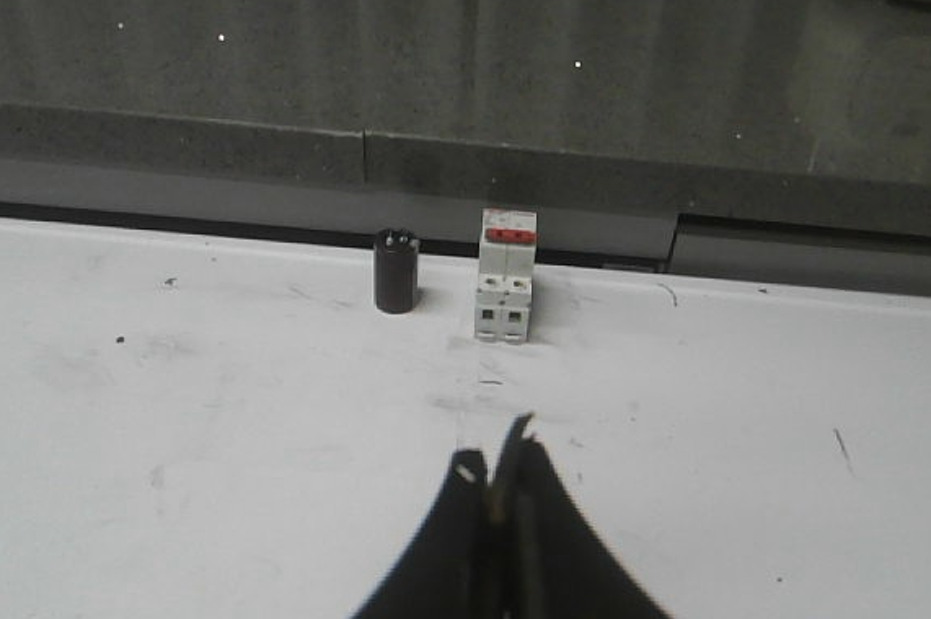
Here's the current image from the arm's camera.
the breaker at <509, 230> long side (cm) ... 8.5
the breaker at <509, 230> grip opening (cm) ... 3.4
